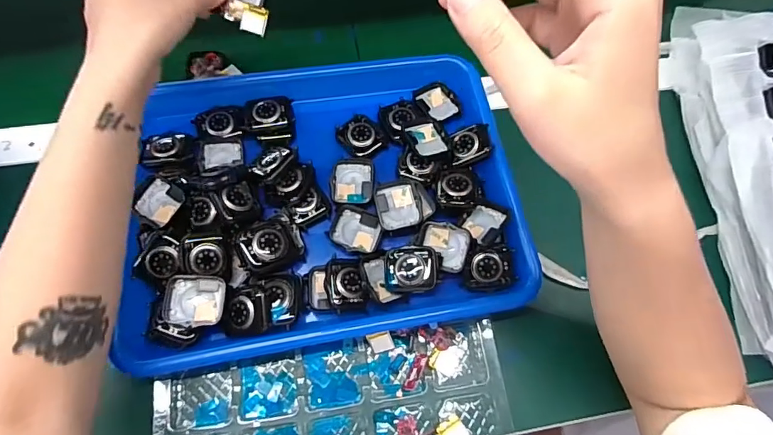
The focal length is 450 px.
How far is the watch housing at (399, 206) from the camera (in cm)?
37.6
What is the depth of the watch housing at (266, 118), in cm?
40.4
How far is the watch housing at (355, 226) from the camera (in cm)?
37.7
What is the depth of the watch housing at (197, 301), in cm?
33.3
